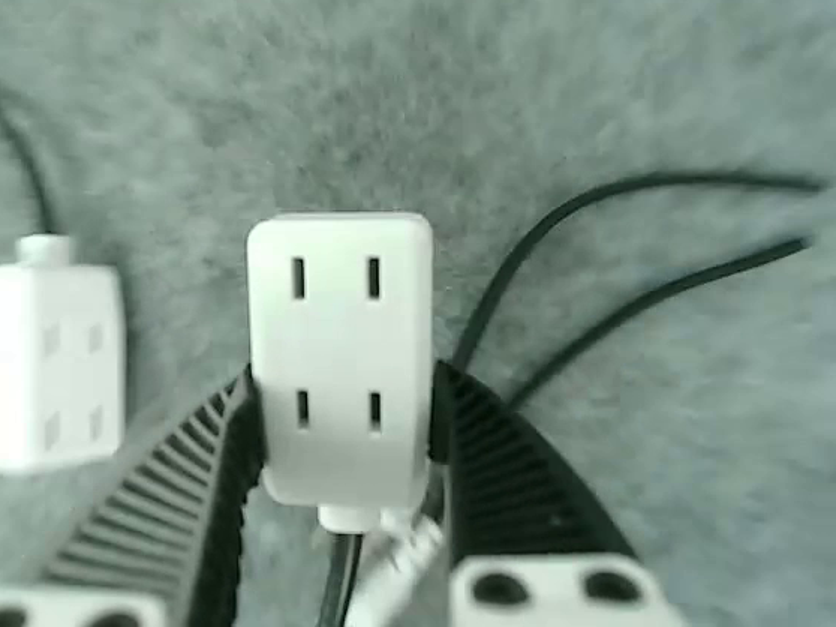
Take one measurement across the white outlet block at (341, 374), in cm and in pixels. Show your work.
Actual size ≈ 5.2 cm
Opposite edges: (339, 214), (343, 507)
Size in pixels = √((343 − 339)² + (507 − 214)²) = 293 px
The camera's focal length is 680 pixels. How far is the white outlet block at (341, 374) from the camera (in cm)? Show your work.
Depth = focal length × actual size ÷ size in pixels = 680 × 5.2 ÷ 293 = 12.1 cm
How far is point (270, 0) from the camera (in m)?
0.173
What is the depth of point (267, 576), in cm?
18.1
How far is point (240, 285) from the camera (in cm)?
17.8
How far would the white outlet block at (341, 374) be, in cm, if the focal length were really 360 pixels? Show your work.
Depth = focal length × actual size ÷ size in pixels = 360 × 5.2 ÷ 293 = 6.4 cm
